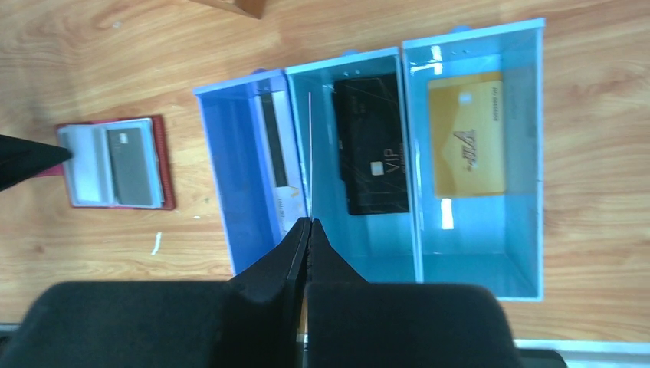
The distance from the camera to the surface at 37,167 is 35.5 centimetres.
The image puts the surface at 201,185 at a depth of 35.1 centimetres.
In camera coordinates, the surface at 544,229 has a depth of 26.1 centimetres.
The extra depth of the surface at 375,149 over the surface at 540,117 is 8.9 centimetres.
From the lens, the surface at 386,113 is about 26.5 centimetres away.
